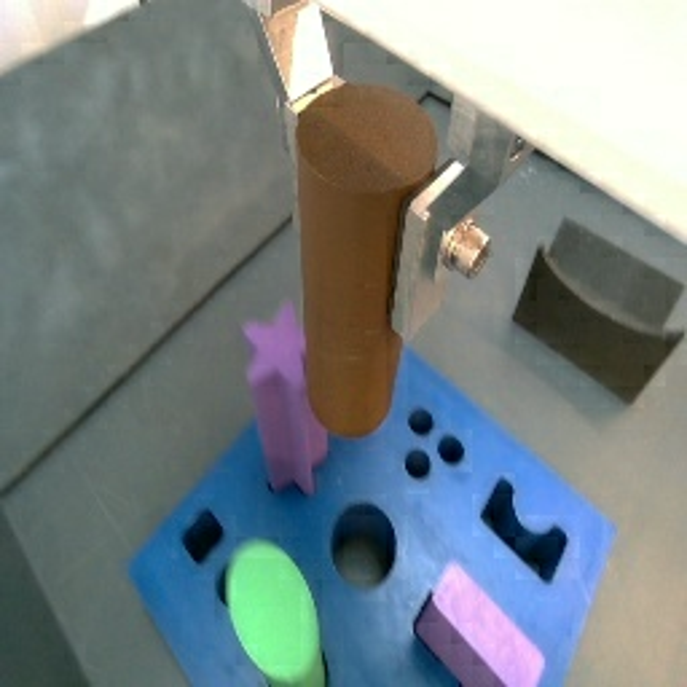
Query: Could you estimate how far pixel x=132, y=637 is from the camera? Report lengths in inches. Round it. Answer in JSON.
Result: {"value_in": 11}
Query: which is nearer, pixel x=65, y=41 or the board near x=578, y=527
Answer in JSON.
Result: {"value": "board near x=578, y=527"}
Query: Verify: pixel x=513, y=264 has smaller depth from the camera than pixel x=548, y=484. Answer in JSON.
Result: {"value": false}
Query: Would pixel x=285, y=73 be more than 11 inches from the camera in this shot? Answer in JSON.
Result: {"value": false}
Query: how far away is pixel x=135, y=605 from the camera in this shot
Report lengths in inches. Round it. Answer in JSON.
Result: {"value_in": 12}
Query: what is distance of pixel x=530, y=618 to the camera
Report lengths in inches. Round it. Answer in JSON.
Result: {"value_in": 10}
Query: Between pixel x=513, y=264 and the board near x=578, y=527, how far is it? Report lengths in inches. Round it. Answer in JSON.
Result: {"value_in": 10}
